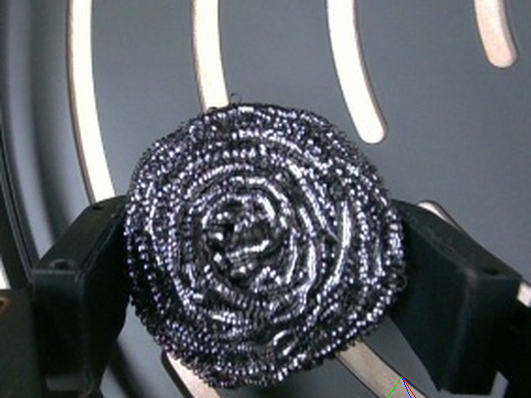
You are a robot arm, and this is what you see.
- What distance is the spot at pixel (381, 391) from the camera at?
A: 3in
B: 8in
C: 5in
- C
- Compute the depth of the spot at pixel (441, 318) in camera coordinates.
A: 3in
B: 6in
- A
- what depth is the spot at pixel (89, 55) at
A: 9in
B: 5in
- B
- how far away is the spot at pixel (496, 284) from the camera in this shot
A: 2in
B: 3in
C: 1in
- B
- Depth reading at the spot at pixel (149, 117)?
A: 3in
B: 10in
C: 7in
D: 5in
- D
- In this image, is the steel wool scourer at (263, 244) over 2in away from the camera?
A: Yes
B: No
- A
